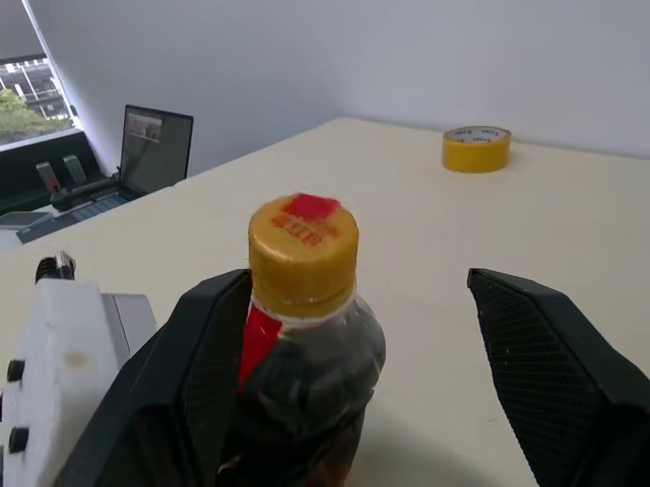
**What depth does the camera see the open laptop at pixel [153, 147] at (centimeters)?**
92.3 cm.

**What depth does the camera see the yellowish cap at pixel [303, 253] at (centimeters)?**
9.2 cm.

**What depth does the camera see the point at [270, 336] at (centimeters)?**
9.6 cm.

**What depth does the camera see the point at [283, 407] at (centimeters)?**
9.8 cm.

**What depth does the camera see the point at [70, 220] at (centimeters)?**
86.0 cm.

